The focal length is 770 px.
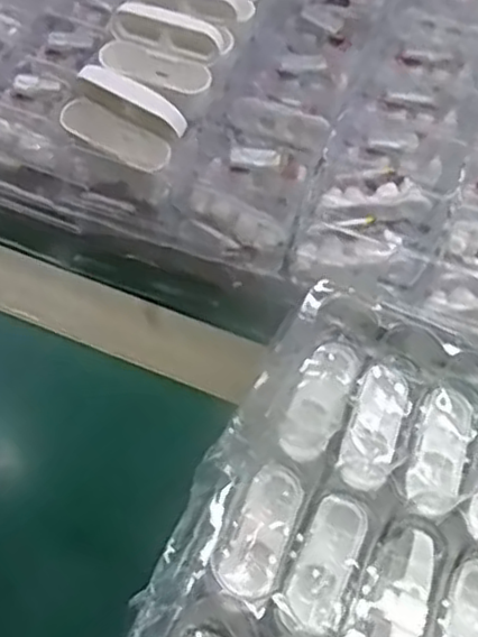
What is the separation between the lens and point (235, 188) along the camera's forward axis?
45.6cm

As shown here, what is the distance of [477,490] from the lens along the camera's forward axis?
0.364m

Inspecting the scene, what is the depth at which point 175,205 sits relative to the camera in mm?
427

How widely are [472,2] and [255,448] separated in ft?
1.205

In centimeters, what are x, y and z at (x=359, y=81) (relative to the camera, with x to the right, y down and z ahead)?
(7.6, -15.3, 50.7)

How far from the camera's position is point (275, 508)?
345 mm

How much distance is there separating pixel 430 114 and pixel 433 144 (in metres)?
0.020

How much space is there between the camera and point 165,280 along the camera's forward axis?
1.483ft

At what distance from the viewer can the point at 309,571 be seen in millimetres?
340

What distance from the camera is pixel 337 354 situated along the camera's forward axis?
0.384 metres

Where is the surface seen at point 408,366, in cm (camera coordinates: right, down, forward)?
(8.2, 2.3, 38.7)

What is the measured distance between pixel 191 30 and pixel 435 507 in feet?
0.905

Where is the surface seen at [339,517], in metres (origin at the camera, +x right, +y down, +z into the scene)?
(0.044, 0.089, 0.352)

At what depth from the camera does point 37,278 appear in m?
0.449

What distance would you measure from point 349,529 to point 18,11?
374 millimetres

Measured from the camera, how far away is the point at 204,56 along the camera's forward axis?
427 mm
